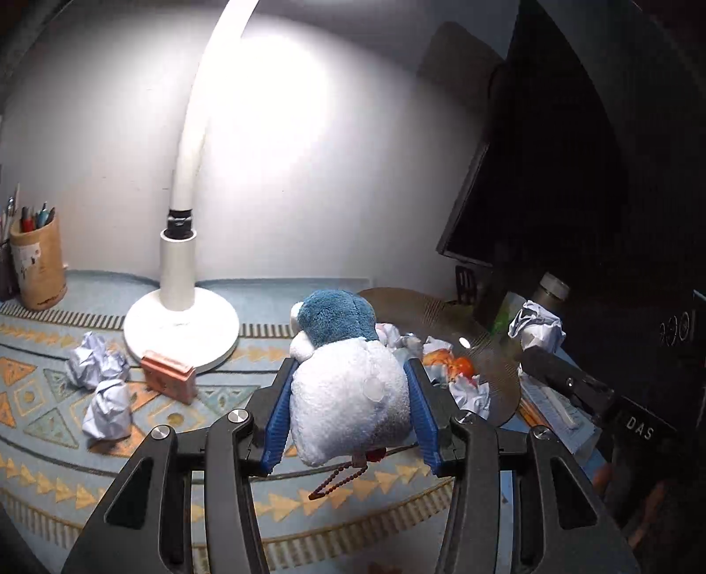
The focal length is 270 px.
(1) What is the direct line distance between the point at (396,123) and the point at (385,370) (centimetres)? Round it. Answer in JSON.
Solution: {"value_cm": 38}
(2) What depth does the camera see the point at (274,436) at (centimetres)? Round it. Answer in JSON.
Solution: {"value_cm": 8}
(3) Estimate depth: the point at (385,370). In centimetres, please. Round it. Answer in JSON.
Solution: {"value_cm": 10}
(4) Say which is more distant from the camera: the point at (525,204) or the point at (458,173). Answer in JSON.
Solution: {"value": "point at (458,173)"}
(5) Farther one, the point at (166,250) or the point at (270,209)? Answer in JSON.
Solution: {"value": "point at (270,209)"}
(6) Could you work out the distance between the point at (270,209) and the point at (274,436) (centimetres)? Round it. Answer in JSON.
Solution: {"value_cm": 34}
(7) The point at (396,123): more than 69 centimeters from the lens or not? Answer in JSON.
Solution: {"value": false}
